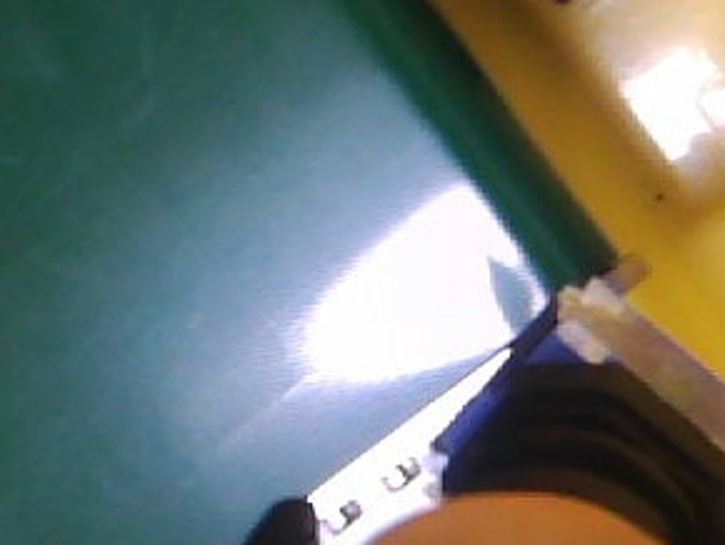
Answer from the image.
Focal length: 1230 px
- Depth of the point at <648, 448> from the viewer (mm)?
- Roughly 119mm.
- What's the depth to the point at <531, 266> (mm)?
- Approximately 209mm.
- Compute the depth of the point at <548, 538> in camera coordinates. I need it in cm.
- 9.0cm.
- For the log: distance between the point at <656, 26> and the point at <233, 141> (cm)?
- Close to 9.8cm.
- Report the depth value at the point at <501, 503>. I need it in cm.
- 9.4cm from the camera.
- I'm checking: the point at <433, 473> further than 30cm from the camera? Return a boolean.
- False
